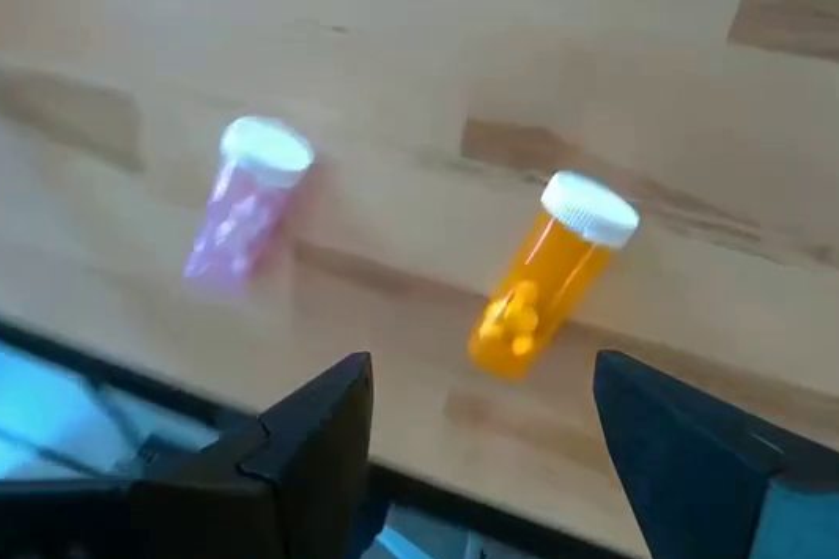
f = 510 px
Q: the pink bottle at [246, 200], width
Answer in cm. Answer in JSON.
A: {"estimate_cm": 2.6}
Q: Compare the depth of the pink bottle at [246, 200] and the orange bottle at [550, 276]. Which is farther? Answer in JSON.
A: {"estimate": "pink bottle"}
